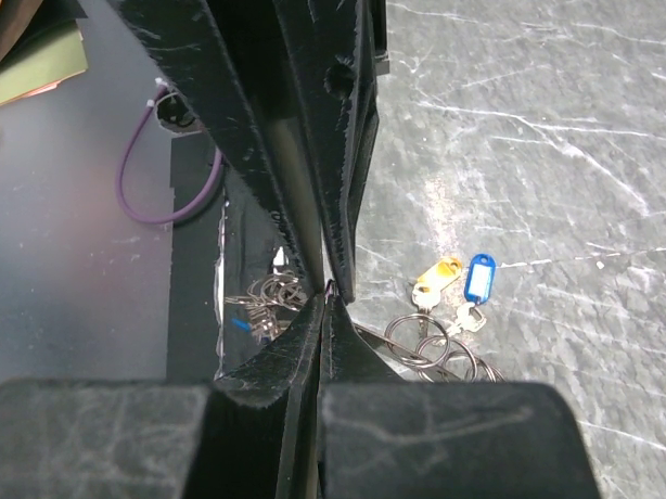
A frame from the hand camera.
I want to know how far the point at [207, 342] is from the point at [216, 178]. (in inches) 6.9 in
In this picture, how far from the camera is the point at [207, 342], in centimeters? 40.4 cm
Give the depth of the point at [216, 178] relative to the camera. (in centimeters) 46.3 cm
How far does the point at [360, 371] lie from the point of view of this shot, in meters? 0.082 m
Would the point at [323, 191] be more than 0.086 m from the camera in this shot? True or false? true
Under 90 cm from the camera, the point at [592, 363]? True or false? true
